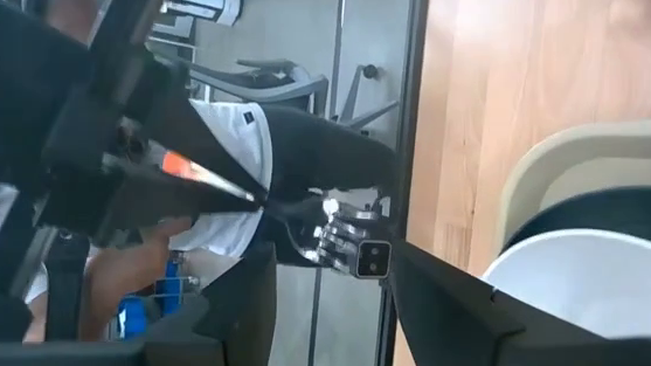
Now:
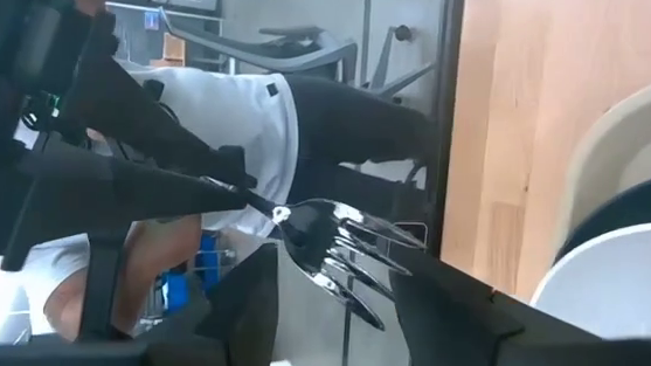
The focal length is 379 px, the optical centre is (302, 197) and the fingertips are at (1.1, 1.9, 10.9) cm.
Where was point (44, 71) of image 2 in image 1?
[130, 100]
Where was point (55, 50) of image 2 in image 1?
[142, 88]
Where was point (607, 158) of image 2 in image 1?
[530, 187]
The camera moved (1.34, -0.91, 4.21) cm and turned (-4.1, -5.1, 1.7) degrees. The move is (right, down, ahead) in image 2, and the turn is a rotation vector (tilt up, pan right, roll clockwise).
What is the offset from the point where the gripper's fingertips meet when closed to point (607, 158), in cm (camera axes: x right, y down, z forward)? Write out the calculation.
Match in image 1: (530, 187)
Lens distortion: small
With the camera's turn undone = (530, 187) rotated by (4.1, 5.1, -1.7) degrees = (579, 151)
Shift in x = 579 - 607 = -28 px
Pixels from centre = 579 - 302 = 277 px
Depth = (focal length × move right - pixels from centre × move ahead) / shift = (379 × 1.34 - 277 × 4.21) / (-28) = (507.86 - 1166.17) / (-28) = -658.31 / (-28) = 23.5 cm
Right of the camera ≈ 19.2 cm
Down from the camera ≈ -2.4 cm
From the fingertips = (right, down, depth) - fingertips = (19.2, -2.4, 23.5) - (1.1, 1.9, 10.9) = (18.1, -4.3, 12.6) cm
Between the fingers? no
